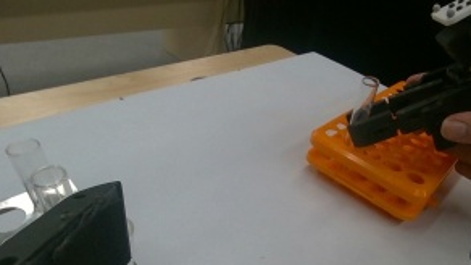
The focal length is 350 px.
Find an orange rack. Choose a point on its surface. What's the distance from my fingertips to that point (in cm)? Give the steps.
Where the fingertips would meet: pixel (294, 207), depth ~ 11.2 cm
Orange rack: pixel (394, 172), depth ~ 31.7 cm
Forward = object depth - fingertip depth = 31.7 - 11.2 = 20.5 cm
Right of the fingertips ~ 11.0 cm
Down from the fingertips ~ -2.0 cm
Total distance = sqrt(forward**2 + right**2 + down**2) = sqrt(20.5**2 + 11.0**2 + (-2.0)**2) = 23.4 cm
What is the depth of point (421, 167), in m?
0.331
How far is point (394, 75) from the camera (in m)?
1.196
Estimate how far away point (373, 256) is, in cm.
30.1
